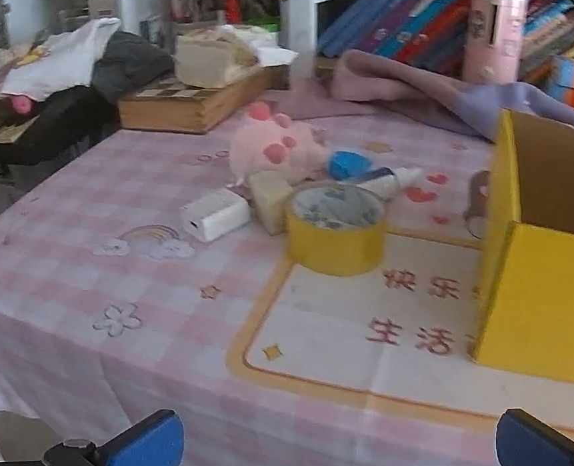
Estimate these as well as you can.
Operator: please estimate depth for the white tube
Give it in metres. A rough figure will do.
Robot: About 0.50m.
Operator: So how far away from us is the pink checked tablecloth at x=101, y=265 in this picture (metres)? A rough figure will do.
Robot: About 0.44m.
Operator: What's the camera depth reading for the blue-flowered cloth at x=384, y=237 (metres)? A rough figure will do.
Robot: No blue-flowered cloth in view.
Operator: At what distance from the camera does point x=21, y=39 appear (metres)? A rough figure will do.
Robot: About 1.11m.
Operator: Need depth of the beige block at x=273, y=193 from the camera. Give it in metres. A rough figure will do.
Robot: About 0.46m.
Operator: Between point x=287, y=139 and the white charger at x=215, y=213, what's the distance (metres)? A rough figure will do.
Robot: About 0.11m.
